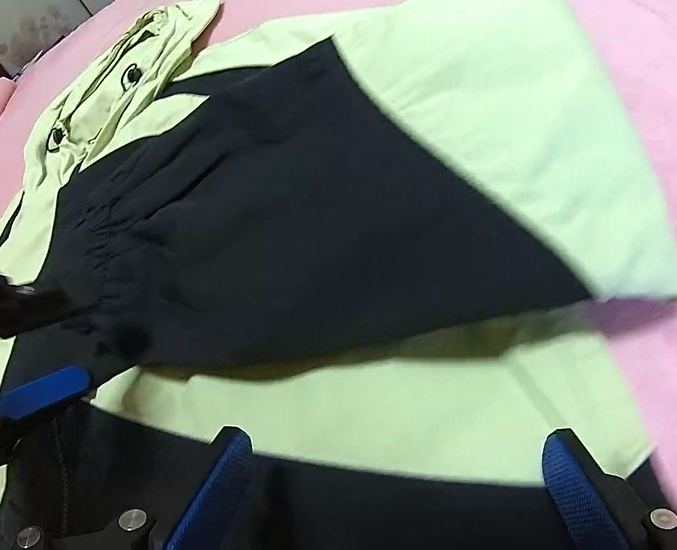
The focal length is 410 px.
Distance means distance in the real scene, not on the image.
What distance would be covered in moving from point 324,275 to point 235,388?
6.2cm

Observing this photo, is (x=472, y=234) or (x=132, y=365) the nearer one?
(x=472, y=234)

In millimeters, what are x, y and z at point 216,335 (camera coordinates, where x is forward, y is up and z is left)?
(152, -22, 47)

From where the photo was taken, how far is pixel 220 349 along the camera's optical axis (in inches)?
5.90

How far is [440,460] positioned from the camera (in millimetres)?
121

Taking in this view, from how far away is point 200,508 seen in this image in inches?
2.97

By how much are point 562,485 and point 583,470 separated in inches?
0.44

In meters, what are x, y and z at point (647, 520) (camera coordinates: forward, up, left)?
(0.054, -0.049, -0.062)

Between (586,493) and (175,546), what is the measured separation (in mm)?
89

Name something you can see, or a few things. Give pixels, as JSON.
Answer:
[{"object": "green hood", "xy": [138, 47]}, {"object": "black-and-pale-green jacket", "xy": [353, 242]}, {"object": "large jacket", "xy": [515, 148]}]

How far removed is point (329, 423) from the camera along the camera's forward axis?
0.140 meters

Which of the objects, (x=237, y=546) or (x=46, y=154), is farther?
(x=46, y=154)

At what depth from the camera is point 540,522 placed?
0.330 feet

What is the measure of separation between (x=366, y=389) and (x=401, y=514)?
0.149 ft

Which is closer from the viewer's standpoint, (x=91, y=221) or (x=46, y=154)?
(x=91, y=221)

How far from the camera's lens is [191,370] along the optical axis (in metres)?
0.169

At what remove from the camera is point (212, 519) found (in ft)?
0.262

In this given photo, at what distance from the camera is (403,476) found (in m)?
0.124
